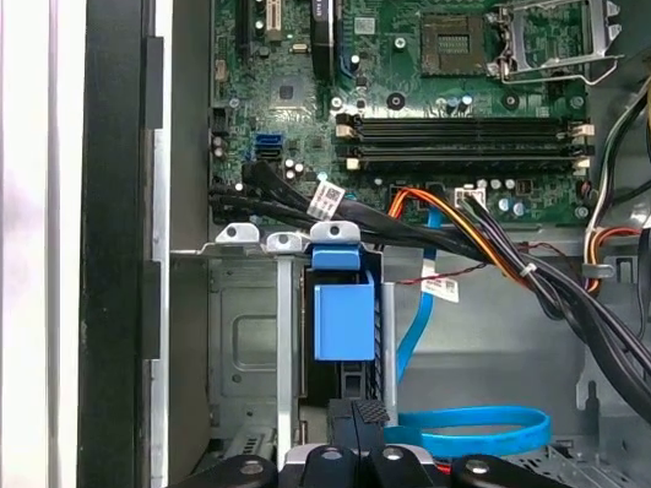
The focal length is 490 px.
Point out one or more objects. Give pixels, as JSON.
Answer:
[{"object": "blue flat cable", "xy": [471, 432]}]

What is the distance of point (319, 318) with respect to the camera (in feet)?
0.552

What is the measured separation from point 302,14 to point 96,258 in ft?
0.757

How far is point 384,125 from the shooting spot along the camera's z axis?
1.001 ft

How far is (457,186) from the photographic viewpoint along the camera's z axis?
0.304 meters

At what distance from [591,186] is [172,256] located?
0.887 ft

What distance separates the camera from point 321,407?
0.174 meters

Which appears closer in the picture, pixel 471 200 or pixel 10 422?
pixel 471 200

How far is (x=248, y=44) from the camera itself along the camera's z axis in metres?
0.312

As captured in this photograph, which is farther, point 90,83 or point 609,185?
point 609,185

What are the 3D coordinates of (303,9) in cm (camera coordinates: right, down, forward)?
(-1.4, -15.4, 31.4)

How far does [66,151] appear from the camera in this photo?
333 mm

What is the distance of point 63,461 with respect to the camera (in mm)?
325

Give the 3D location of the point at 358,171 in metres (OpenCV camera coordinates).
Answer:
(0.021, -0.047, 0.310)

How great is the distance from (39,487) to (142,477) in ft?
0.761

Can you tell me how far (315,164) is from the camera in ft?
1.023

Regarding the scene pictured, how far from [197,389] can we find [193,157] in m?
0.134

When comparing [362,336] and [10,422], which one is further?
[10,422]
